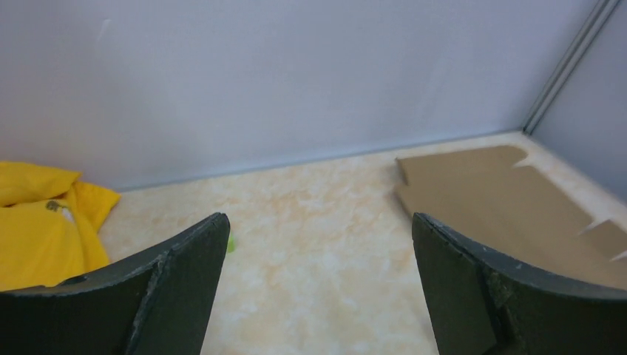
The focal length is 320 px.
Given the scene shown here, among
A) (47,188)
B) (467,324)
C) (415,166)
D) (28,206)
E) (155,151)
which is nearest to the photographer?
(467,324)

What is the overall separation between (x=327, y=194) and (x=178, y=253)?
478mm

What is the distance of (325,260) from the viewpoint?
1.535 feet

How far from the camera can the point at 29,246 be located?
325 mm

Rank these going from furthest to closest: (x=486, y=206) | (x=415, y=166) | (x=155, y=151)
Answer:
1. (x=415, y=166)
2. (x=486, y=206)
3. (x=155, y=151)

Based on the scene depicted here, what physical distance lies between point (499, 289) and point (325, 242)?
424 mm

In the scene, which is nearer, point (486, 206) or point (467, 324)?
point (467, 324)

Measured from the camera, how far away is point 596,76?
72.9 centimetres

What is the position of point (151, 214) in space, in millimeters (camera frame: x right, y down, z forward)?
(-256, 57, 488)

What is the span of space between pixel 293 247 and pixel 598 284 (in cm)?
48.7

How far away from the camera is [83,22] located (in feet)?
1.232

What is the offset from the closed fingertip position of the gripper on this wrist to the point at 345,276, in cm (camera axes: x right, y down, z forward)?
(3.8, 12.2, 30.3)

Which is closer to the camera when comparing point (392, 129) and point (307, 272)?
point (307, 272)

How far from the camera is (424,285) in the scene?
0.129 m

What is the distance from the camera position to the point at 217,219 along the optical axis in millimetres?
133

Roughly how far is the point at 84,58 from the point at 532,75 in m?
0.893

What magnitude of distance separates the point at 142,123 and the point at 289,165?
10.32 inches

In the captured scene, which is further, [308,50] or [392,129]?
[392,129]

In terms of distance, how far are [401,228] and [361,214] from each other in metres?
0.071

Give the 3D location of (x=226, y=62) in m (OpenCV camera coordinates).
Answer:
(-0.136, -0.170, 0.470)

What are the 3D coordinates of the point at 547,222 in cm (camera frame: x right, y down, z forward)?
(43.0, 8.5, 59.4)

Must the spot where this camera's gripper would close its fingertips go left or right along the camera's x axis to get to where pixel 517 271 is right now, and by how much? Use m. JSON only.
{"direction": "right", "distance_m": 0.050}

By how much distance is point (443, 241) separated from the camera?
11.0cm

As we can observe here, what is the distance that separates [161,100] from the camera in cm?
47.0

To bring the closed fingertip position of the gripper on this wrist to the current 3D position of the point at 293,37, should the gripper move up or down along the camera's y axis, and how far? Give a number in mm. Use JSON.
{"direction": "up", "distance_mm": 232}

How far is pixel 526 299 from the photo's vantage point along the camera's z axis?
66 mm

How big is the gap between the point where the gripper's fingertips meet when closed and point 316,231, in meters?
0.362
